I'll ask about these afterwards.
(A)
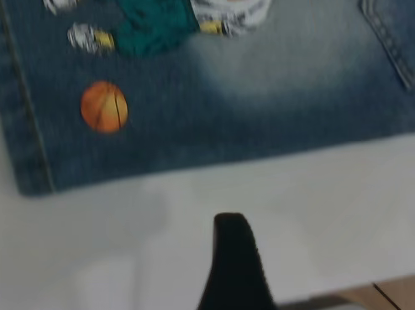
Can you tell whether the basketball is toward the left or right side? Left.
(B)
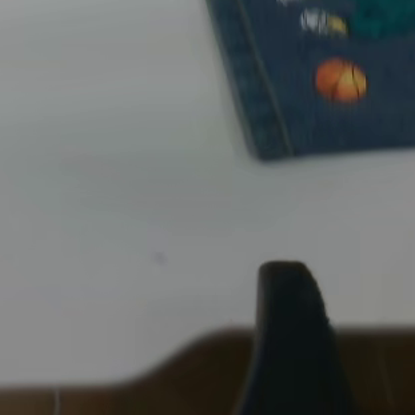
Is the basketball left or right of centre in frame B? Right.
